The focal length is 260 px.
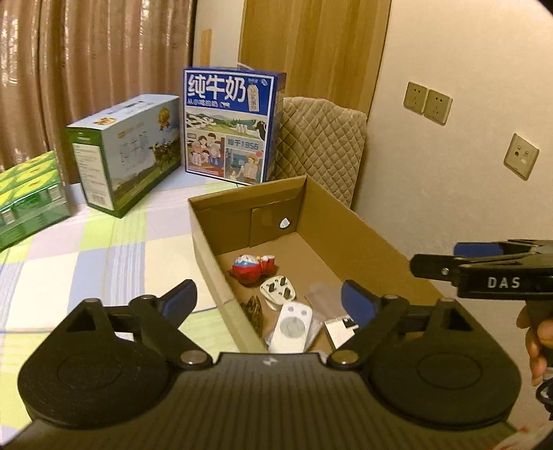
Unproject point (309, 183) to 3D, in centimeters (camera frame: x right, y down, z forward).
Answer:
(7.0, -6.4, 44.5)

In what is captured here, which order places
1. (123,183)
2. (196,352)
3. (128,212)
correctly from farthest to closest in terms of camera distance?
(128,212), (123,183), (196,352)

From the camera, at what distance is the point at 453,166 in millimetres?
589

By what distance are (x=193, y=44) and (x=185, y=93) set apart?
857 mm

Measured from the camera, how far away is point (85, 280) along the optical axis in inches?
14.07

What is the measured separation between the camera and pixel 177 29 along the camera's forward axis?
1032mm

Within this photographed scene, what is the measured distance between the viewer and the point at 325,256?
0.45 meters

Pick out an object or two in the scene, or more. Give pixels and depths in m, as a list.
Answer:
- black label [340, 330]: 0.319 m
- cream wall plug [278, 286]: 0.386 m
- blue milk carton case [231, 125]: 0.555 m
- pale green milk case [127, 152]: 0.461 m
- open cardboard box [349, 215]: 0.373 m

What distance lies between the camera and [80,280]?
0.35m

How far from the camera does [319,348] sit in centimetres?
32.0

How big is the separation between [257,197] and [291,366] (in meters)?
0.36

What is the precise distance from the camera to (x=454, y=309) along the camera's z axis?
0.07 m

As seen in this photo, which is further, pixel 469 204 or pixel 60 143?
pixel 60 143

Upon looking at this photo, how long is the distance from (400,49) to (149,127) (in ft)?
2.60

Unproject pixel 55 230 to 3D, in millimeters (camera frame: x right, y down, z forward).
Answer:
(-480, 21, 429)

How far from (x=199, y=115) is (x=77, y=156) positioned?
0.30 meters

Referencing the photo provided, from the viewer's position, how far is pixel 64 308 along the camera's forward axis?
0.30 m

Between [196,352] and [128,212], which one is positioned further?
[128,212]
